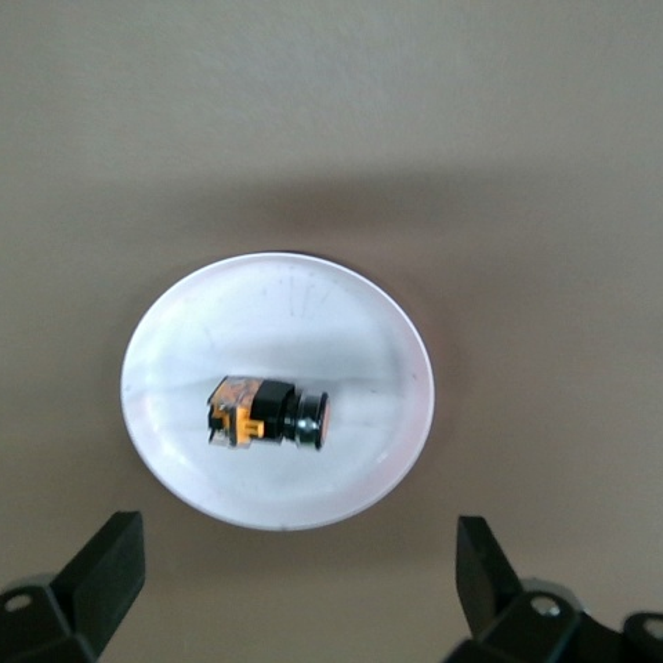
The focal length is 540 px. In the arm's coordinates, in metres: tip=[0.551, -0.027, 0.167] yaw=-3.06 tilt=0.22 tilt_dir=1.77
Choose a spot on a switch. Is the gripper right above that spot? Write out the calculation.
Switch: at (265, 416)
Going straight down, the gripper lands at: (311, 339)
Offset right in the image ≈ -0.027 m
Offset up in the image ≈ -0.033 m
Image right, in the arm's axes = (cos(yaw), sin(yaw)) = (cos(-3.06), sin(-3.06)) = (-0.997, -0.082)
Image up, in the arm's axes = (-sin(yaw), cos(yaw)) = (0.082, -0.997)
Move = offset right * image right + offset up * image up = -0.027 * (-0.997, -0.082) + (-0.033) * (0.082, -0.997) = (0.024, 0.035) m
Goal = tip + move = (0.551, -0.027) + (0.024, 0.035) = (0.575, 0.008) m
Distance to move = sqrt(0.024^2 + 0.035^2) = 0.042 m
Lined up (within 0.02 m)? 0.042 >= 0.02, so no
